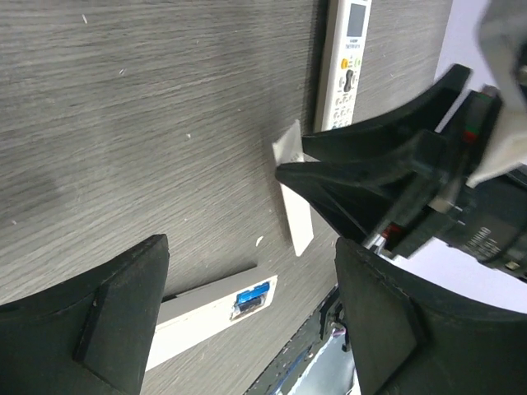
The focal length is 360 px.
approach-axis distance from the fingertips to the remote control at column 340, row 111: 169 mm
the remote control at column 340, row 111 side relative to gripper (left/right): right
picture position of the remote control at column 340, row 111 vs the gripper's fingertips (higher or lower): higher
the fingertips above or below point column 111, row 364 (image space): above
